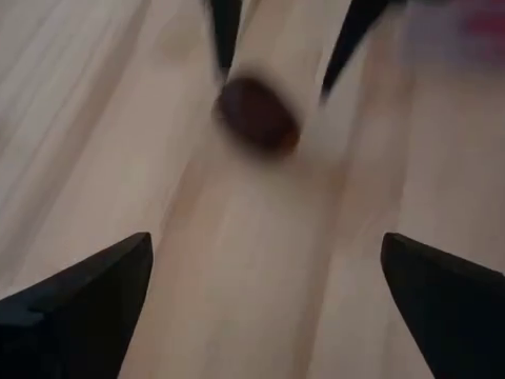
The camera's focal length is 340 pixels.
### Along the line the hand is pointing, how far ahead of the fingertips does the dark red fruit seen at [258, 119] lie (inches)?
7.6 in.

